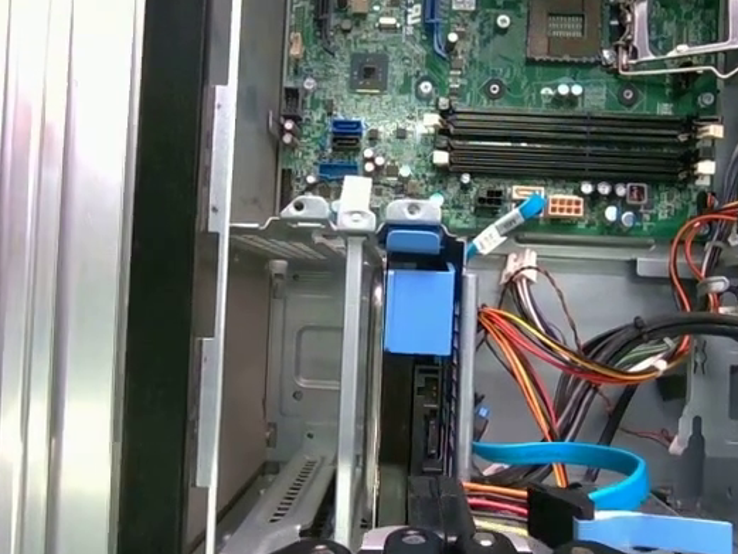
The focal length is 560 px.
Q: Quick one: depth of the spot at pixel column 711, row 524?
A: Looks like 0.122m.
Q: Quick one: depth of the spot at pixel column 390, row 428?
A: Looks like 0.178m.
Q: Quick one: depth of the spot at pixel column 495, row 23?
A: Looks like 0.318m.
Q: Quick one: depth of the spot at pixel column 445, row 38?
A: Looks like 0.320m.
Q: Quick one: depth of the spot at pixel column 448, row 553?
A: Looks like 0.118m.
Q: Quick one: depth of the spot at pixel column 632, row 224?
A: Looks like 0.301m.
